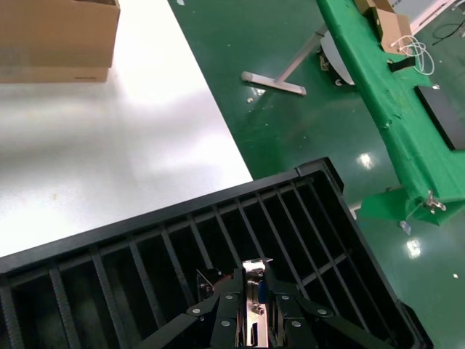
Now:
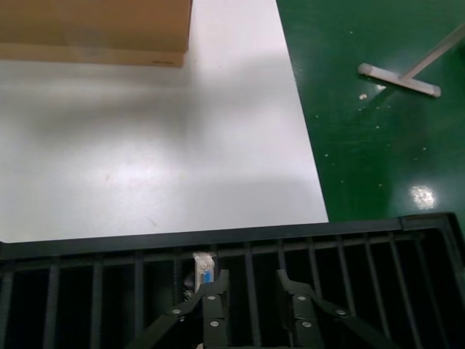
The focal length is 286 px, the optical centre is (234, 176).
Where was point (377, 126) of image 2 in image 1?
[266, 124]
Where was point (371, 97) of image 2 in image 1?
[256, 99]
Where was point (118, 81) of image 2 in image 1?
[40, 99]
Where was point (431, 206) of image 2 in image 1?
hidden
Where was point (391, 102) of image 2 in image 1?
[273, 103]
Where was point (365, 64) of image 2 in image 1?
[246, 72]
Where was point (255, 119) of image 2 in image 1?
[182, 122]
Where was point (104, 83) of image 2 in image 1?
[25, 102]
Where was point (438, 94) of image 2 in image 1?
[304, 92]
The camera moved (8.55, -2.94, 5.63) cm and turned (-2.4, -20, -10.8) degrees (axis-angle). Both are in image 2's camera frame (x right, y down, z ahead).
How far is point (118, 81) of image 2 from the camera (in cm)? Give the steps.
Same point in image 1: (40, 99)
Lens distortion: small
With the camera's turn undone = (40, 99) rotated by (2.4, 20, 10.8) degrees = (176, 76)
Shift in x = 176 - 118 = 58 px
Pixels from centre = 176 - 234 = -58 px
Depth = (focal length * move right - pixels from centre * move ahead) / shift = (286 * 8.55 - (-58) * 5.63) / 58 = (2445.3 - (-326.54)) / 58 = 2771.84 / 58 = 47.8 cm
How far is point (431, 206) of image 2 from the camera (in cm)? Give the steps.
Same point in image 1: hidden, so can't triangulate
Estimated depth ≈ 144.3 cm
